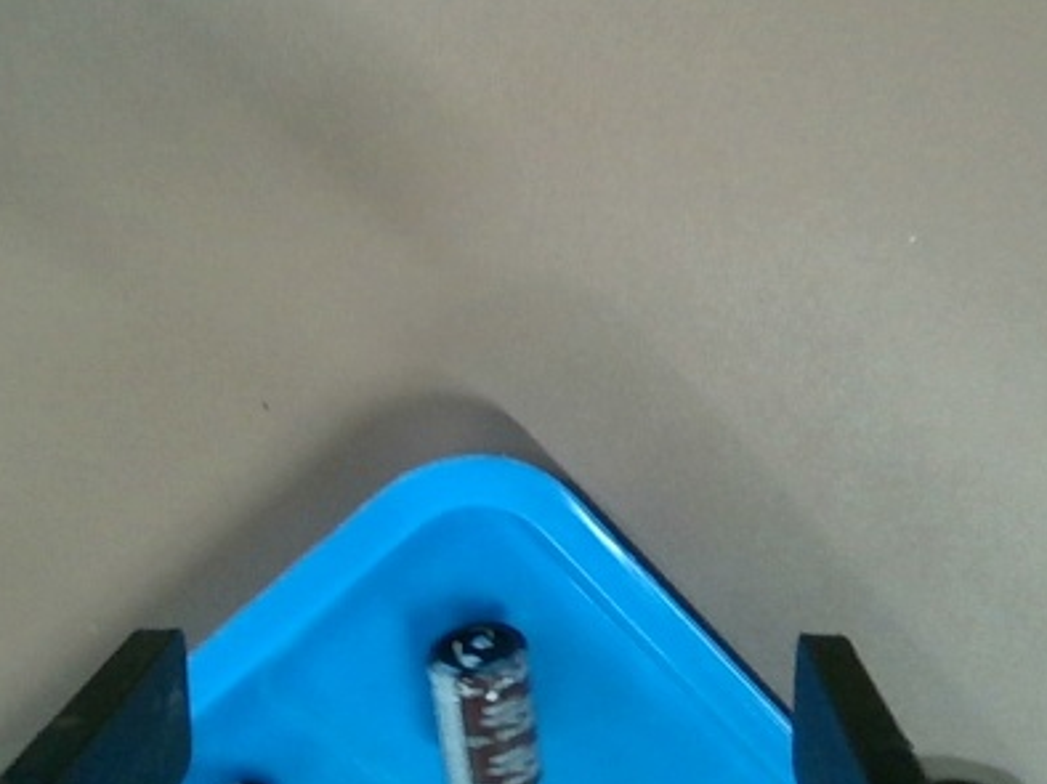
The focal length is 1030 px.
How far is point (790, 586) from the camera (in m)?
0.321
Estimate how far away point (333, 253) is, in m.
0.289
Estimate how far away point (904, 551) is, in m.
0.321
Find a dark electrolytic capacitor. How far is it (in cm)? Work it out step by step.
Position in the image: (479, 663)
Endpoints: (439, 723), (534, 709)
Apparent size = sqrt((534 - 439)**2 + (723 - 709)**2) = 96 px
Actual size ~ 2.8 cm
Depth = focal length * actual size / apparent size = 1030 * 2.8 / 96 = 30.0 cm
